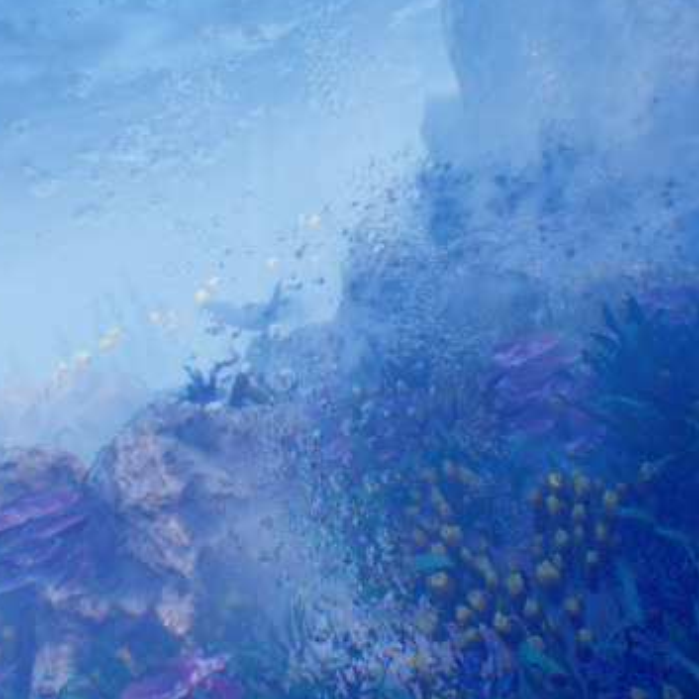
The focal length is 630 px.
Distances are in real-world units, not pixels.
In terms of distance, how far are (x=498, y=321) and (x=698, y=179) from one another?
6.44m

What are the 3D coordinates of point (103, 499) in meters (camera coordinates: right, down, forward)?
(-2.76, 1.62, 7.26)

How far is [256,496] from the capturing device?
24.5ft

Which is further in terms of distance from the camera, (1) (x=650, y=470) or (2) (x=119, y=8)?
(2) (x=119, y=8)

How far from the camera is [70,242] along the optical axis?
153 feet

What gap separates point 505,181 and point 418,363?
12041 mm

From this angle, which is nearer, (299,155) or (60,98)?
(60,98)

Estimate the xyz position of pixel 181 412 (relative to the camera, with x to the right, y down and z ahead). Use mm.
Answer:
(-2075, 724, 7856)

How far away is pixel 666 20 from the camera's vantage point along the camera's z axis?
1261 cm

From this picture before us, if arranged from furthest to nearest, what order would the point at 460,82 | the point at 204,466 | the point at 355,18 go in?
the point at 355,18 > the point at 460,82 > the point at 204,466

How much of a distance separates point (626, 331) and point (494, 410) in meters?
1.76

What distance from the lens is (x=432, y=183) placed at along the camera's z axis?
2741 centimetres

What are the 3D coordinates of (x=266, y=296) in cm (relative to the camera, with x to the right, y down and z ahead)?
(-722, -488, 5402)

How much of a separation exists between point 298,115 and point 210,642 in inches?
1333

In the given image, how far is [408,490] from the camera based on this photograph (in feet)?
22.0

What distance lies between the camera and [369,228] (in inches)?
782

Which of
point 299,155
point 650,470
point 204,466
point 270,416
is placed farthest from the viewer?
point 299,155

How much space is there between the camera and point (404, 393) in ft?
27.1

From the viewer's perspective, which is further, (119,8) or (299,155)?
(299,155)

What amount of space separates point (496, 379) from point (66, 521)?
16.6 feet

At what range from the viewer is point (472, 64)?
1811 cm

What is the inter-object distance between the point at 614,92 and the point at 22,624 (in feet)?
50.1

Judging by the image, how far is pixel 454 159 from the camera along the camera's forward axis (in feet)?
70.4
